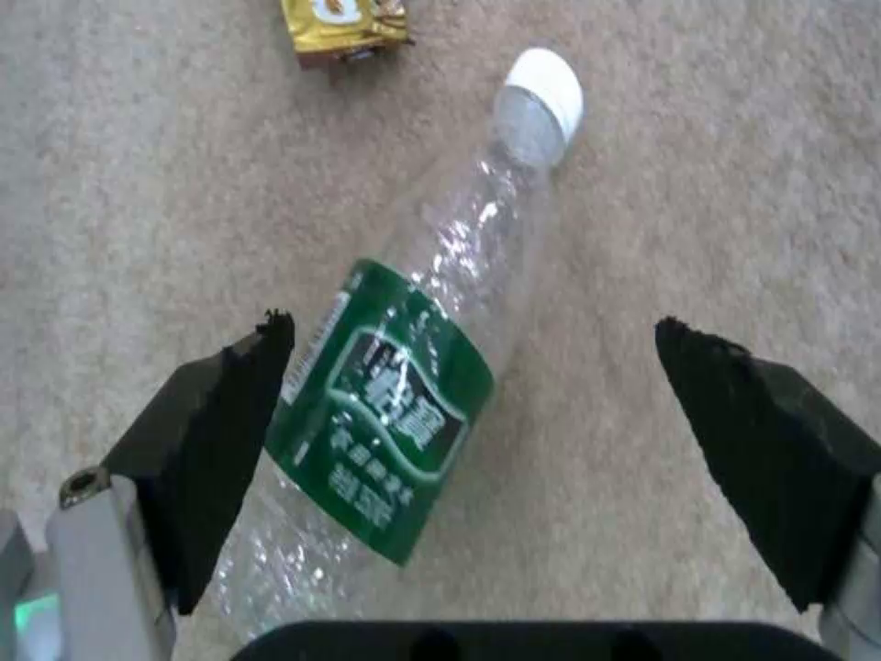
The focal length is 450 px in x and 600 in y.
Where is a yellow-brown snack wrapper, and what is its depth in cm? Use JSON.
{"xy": [328, 28], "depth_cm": 19.0}
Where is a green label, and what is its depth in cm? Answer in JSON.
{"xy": [386, 396], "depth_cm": 12.7}
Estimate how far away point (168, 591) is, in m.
0.07
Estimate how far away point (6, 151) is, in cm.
21.3
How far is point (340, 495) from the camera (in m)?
0.12
